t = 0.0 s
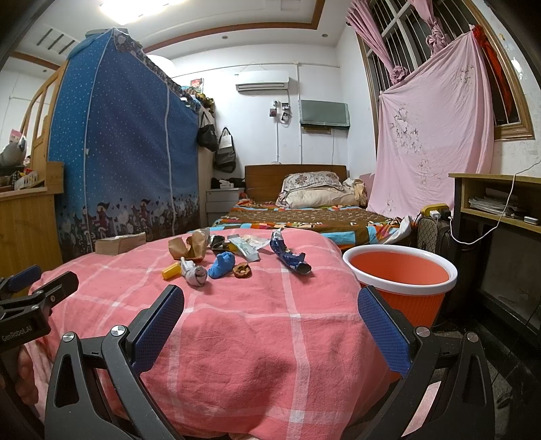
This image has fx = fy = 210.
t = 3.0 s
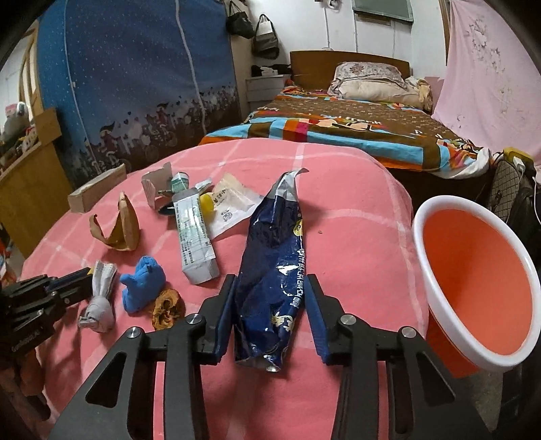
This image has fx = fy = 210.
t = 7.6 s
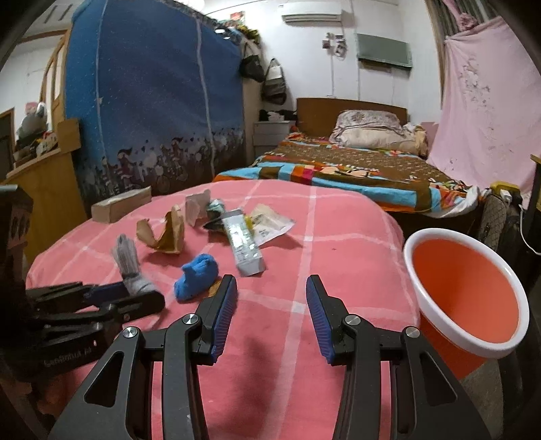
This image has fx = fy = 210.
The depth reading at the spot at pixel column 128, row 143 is 27.4 inches.
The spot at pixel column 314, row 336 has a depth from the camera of 4.7 inches.
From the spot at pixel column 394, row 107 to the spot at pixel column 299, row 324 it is 104.4 inches.
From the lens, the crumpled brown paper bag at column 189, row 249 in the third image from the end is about 11.8 inches away.
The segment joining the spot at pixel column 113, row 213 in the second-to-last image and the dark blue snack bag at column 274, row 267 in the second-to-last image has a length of 8.8 inches.
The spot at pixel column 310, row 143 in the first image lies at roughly 104.1 inches from the camera.
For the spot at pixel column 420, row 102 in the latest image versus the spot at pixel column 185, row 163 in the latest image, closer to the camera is the spot at pixel column 185, row 163 in the latest image.
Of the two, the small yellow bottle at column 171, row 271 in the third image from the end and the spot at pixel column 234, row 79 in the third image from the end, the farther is the spot at pixel column 234, row 79 in the third image from the end.
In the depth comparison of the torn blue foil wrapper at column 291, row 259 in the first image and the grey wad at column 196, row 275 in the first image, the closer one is the grey wad.
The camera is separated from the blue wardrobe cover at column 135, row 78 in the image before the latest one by 24.1 inches.
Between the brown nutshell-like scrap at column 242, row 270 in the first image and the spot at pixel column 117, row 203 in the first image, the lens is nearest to the brown nutshell-like scrap at column 242, row 270 in the first image.
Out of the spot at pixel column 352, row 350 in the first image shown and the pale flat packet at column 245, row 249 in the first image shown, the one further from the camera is the pale flat packet at column 245, row 249 in the first image shown.
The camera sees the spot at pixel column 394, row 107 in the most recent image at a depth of 71.0 inches.
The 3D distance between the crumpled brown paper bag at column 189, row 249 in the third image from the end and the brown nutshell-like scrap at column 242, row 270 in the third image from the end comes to 3.7 inches.
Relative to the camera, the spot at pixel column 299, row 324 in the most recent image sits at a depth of 5.0 inches.
